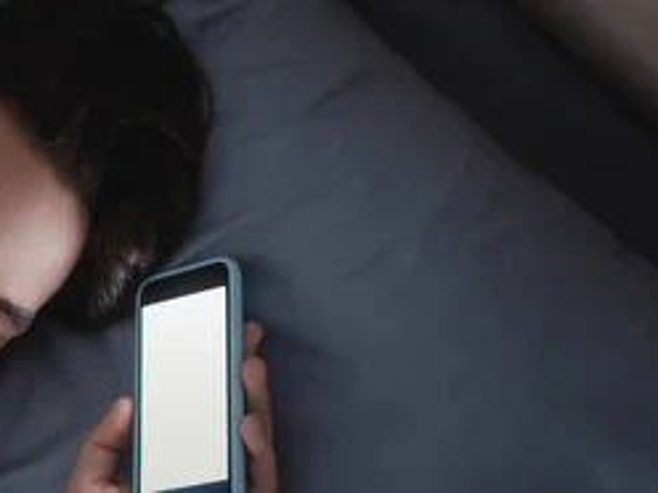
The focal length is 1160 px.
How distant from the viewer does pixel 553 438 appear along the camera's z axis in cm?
75

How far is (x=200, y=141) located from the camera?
908 mm

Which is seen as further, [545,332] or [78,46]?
[78,46]

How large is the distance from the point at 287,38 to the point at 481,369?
11.9 inches

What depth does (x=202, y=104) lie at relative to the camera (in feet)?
3.02

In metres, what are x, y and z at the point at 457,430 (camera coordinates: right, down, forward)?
(0.08, 0.12, 0.77)

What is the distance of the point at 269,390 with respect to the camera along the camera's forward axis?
830 millimetres

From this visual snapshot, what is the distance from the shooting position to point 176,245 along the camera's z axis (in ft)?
2.94

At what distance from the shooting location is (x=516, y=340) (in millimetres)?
771

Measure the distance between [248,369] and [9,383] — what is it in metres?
0.23

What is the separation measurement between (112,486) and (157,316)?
13cm

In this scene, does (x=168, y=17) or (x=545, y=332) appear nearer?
(x=545, y=332)

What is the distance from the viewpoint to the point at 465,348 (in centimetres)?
78

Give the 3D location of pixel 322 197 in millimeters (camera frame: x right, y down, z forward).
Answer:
(-5, -36, 852)

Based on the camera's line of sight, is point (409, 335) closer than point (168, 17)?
Yes

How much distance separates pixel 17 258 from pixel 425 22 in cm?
39

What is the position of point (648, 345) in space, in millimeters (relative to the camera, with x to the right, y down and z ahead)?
(198, 63, 767)

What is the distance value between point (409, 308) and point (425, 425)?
8cm

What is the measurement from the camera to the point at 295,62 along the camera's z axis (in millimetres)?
891

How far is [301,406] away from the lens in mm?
822

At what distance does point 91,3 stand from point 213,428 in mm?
388
